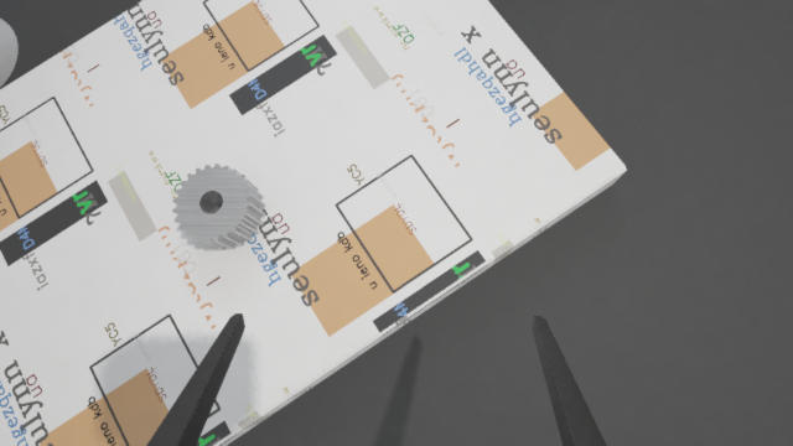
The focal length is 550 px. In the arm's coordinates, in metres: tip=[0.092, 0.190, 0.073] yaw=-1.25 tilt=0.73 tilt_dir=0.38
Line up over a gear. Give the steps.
Gear: at (208, 200)
Going straight down, the gripper lands at: (411, 332)
Error right in the picture ≈ -0.068 m
Error up in the picture ≈ 0.045 m
Picture right, in the arm's axes = (cos(yaw), sin(yaw)) = (cos(-1.25), sin(-1.25)) = (0.315, -0.949)
Picture up, in the arm's axes = (-sin(yaw), cos(yaw)) = (0.949, 0.315)
Move = error right * picture right + error up * picture up = -0.068 * (0.315, -0.949) + 0.045 * (0.949, 0.315) = (0.021, 0.079) m
Target = tip + move = (0.092, 0.190) + (0.021, 0.079) = (0.113, 0.269) m
Length of the move = sqrt(0.021^2 + 0.079^2) = 0.082 m
Already lined up (within 0.02 m)? 0.082 >= 0.02, so no
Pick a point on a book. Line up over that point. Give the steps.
Book: at (338, 164)
Going straight down, the gripper lands at: (411, 332)
Error right in the picture ≈ -0.025 m
Error up in the picture ≈ 0.060 m
Picture right, in the arm's axes = (cos(yaw), sin(yaw)) = (cos(-1.25), sin(-1.25)) = (0.315, -0.949)
Picture up, in the arm's axes = (-sin(yaw), cos(yaw)) = (0.949, 0.315)
Move = error right * picture right + error up * picture up = -0.025 * (0.315, -0.949) + 0.060 * (0.949, 0.315) = (0.049, 0.043) m
Target = tip + move = (0.092, 0.190) + (0.049, 0.043) = (0.141, 0.233) m
Length of the move = sqrt(0.049^2 + 0.043^2) = 0.065 m
Already lined up (within 0.02 m)? 0.065 >= 0.02, so no
